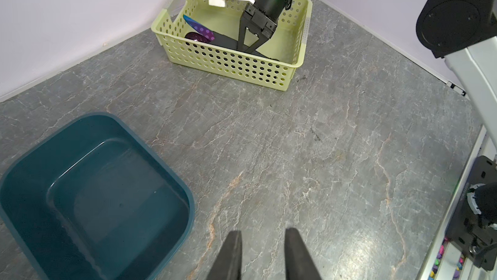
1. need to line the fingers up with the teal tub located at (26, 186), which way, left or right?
left
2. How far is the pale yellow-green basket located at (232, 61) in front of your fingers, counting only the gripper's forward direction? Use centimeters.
35.9 cm
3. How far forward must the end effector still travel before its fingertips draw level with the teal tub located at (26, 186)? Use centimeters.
16.6 cm
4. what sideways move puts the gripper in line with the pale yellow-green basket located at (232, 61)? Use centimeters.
left by 4.9 cm
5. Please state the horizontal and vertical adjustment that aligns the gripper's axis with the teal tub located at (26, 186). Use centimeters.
left by 32.6 cm / down by 11.5 cm
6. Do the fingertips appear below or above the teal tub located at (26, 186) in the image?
below
